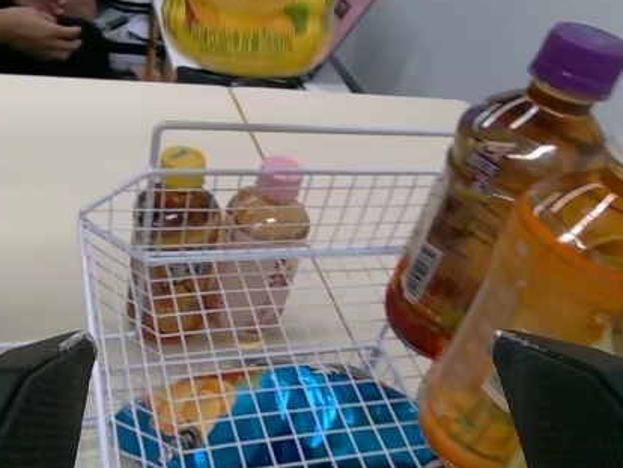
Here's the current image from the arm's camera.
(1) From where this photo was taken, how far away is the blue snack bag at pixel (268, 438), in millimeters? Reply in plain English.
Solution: From where the picture was taken, the blue snack bag at pixel (268, 438) is about 300 millimeters away.
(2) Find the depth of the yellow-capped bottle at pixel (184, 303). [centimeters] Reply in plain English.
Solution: The yellow-capped bottle at pixel (184, 303) lies at roughly 42 centimeters from the camera.
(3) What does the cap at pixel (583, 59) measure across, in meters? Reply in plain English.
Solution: Side to side, the width of the cap at pixel (583, 59) is about 0.03 meters.
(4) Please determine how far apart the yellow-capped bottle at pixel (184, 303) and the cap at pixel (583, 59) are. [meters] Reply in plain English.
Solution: The Euclidean distance from the yellow-capped bottle at pixel (184, 303) to the cap at pixel (583, 59) measures 0.28 meters.
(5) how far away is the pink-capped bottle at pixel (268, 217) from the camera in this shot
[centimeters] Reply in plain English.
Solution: The camera sees the pink-capped bottle at pixel (268, 217) at a depth of 39 centimeters.
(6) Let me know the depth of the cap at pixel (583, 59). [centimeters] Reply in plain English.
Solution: The z-distance from the camera to the cap at pixel (583, 59) is 21 centimeters.
